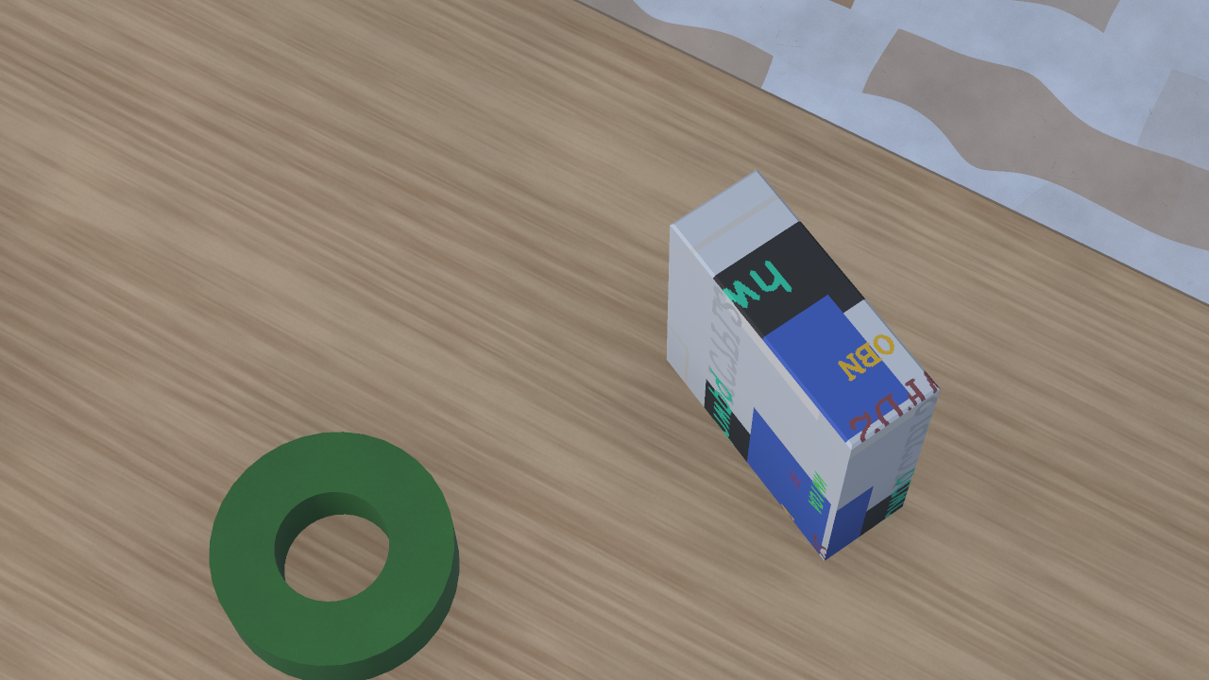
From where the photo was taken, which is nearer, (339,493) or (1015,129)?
(339,493)

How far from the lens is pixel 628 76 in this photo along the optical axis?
0.688 metres

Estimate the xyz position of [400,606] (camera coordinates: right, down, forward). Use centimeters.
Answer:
(-5.6, 7.3, 59.9)

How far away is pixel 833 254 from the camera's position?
661 millimetres

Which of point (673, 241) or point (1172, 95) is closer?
point (673, 241)

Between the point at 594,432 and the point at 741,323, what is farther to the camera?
the point at 594,432

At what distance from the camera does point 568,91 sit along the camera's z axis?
68.6cm

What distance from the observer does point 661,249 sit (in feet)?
2.175

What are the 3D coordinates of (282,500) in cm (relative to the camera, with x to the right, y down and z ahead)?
(-9.0, 4.5, 61.2)

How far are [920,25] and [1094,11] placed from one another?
4.42 inches

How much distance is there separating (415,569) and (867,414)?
0.139 metres

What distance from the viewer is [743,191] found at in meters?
0.570

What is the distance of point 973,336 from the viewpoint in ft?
2.131

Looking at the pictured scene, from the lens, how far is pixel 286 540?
62.1 centimetres

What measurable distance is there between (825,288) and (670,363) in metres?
0.098

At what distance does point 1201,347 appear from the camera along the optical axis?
0.647m

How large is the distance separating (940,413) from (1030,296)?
0.157 feet
